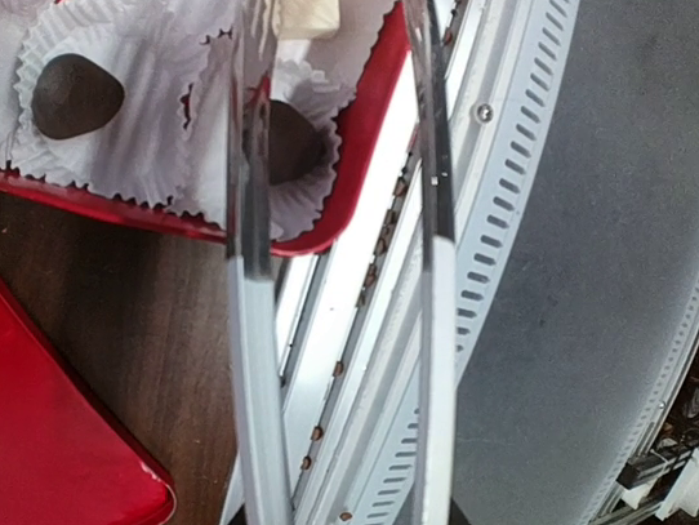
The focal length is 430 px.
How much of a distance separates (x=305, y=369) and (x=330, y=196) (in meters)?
0.098

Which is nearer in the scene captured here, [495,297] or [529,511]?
[495,297]

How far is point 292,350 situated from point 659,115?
0.340 meters

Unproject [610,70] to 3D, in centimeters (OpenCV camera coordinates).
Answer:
(18.2, -13.7, 24.8)

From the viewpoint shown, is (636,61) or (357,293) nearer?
(357,293)

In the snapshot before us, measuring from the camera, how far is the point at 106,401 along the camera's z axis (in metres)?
0.176

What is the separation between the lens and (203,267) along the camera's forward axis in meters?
0.181

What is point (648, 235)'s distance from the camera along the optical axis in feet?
1.028

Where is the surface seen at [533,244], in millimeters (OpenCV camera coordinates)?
(114, -12, 254)

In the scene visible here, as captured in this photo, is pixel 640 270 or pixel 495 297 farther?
pixel 640 270

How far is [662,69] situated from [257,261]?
383 millimetres

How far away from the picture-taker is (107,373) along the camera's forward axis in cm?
17.4

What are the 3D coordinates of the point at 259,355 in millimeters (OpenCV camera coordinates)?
(-13, 14, 62)

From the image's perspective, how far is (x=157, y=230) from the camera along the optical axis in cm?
11.9

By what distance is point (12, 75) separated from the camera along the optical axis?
0.404 feet

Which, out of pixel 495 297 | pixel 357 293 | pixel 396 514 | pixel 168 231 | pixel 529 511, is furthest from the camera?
pixel 529 511

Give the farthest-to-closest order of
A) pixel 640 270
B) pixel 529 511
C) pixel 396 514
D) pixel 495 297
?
1. pixel 529 511
2. pixel 640 270
3. pixel 396 514
4. pixel 495 297

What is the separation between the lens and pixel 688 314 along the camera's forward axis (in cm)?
40.2

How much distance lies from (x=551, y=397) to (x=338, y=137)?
27.1cm

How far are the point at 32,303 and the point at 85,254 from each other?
3.4 cm

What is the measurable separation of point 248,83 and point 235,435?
7.41 inches

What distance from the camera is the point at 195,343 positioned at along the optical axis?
0.617 ft

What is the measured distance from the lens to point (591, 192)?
266 mm
